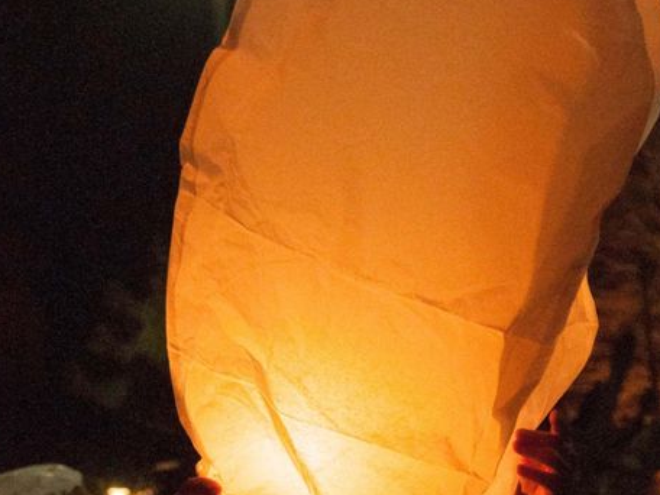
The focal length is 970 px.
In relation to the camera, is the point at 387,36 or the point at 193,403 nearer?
the point at 387,36

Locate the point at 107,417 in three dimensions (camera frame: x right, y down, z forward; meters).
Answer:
(-1.93, 1.48, 8.59)

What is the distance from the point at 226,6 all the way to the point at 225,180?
420 centimetres

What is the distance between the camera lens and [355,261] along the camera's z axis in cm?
138

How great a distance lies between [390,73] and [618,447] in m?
8.73

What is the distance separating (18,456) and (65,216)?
9.78 ft

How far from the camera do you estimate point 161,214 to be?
11054mm

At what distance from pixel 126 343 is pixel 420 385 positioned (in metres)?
7.33

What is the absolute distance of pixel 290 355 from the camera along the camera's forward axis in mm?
1446

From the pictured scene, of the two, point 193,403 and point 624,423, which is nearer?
point 193,403

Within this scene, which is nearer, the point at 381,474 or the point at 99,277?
the point at 381,474

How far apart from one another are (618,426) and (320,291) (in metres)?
9.97

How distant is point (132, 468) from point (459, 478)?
7189 mm

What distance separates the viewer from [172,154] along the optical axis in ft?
38.5

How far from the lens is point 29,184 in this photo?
12054mm

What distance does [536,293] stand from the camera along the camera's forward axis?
52.8 inches

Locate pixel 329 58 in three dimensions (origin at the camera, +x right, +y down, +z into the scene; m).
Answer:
(0.00, -0.27, 1.38)

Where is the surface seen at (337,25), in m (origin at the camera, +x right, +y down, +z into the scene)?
(0.01, -0.32, 1.38)

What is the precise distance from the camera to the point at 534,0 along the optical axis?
1.30m

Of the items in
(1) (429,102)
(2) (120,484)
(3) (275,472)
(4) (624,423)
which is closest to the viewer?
(1) (429,102)

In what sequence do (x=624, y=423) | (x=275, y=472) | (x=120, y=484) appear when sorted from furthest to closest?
(x=624, y=423), (x=120, y=484), (x=275, y=472)

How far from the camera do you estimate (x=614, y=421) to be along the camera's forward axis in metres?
10.6

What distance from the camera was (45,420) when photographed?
10.9m
